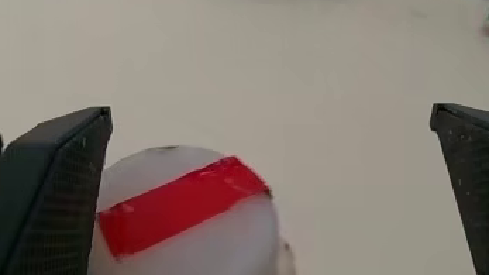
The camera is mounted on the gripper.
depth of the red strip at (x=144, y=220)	9.8 cm
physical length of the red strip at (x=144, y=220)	3.1 cm
